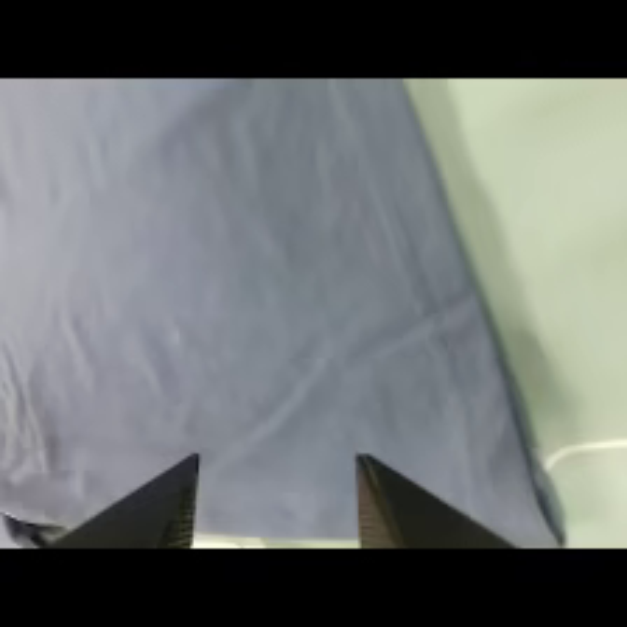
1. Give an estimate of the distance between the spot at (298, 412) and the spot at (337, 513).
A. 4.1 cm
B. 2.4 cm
A. 4.1 cm
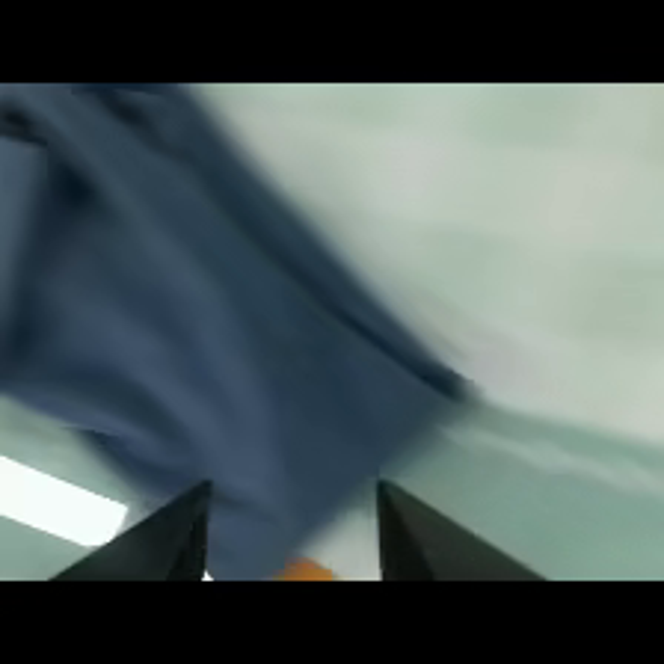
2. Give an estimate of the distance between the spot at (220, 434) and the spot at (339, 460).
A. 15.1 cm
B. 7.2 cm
B. 7.2 cm
